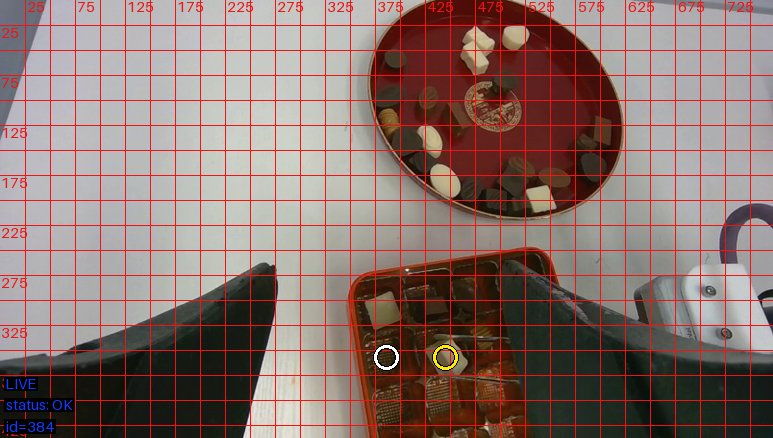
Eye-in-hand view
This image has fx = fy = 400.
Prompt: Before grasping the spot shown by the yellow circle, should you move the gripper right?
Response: Yes

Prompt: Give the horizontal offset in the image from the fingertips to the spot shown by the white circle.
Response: 0.3cm left, more or less.

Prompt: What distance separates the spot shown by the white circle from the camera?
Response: The spot shown by the white circle sits about 33.5cm away.

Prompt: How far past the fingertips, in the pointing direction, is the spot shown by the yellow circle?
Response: 4.4cm along the approach axis.

